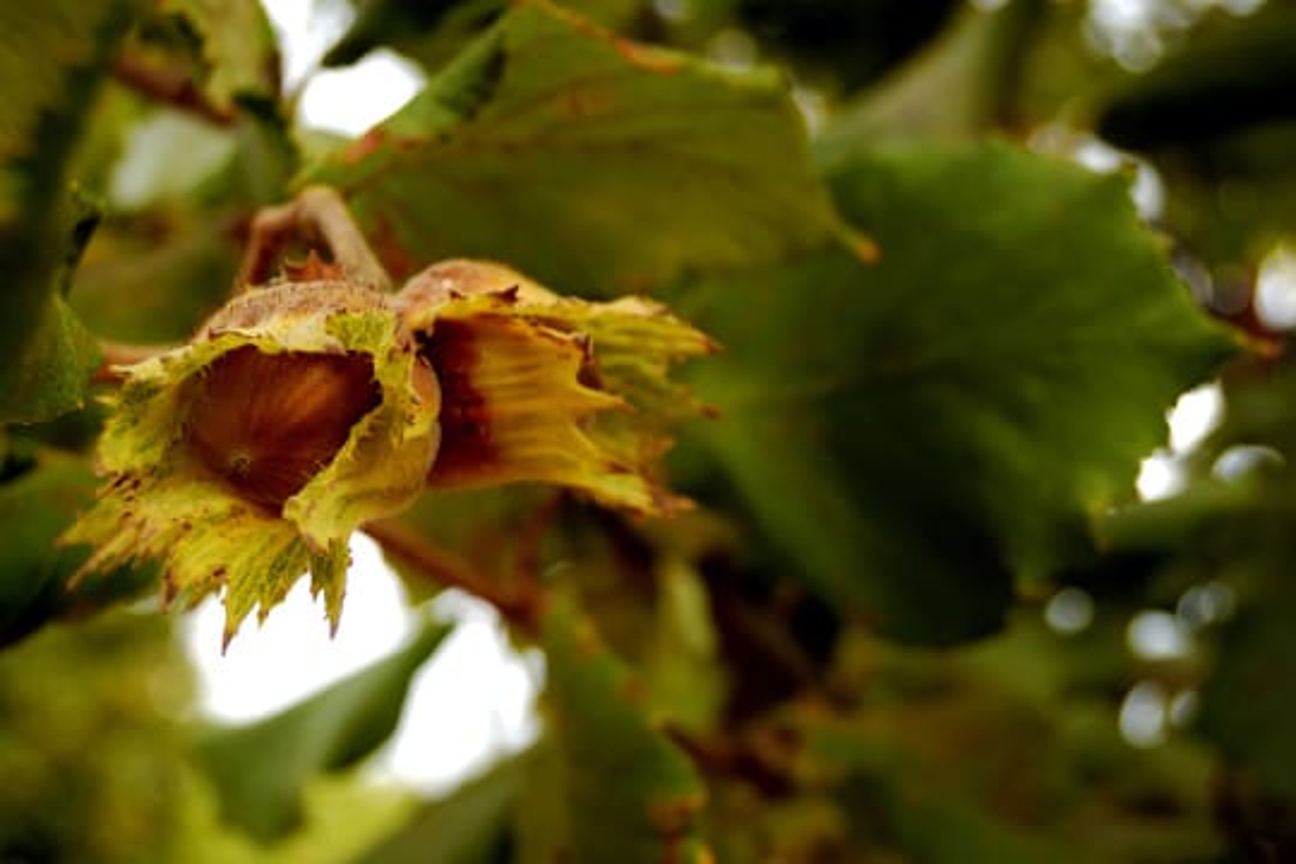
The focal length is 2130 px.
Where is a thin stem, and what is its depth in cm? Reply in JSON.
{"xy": [310, 229], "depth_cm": 18.4}
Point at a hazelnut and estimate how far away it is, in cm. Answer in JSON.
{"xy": [277, 418], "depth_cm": 16.2}
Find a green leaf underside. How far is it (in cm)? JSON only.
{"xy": [949, 382], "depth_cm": 23.5}
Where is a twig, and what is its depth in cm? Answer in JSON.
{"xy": [454, 572], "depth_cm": 23.5}
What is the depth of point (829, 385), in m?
0.25
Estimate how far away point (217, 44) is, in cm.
20.9
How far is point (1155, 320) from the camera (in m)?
0.22
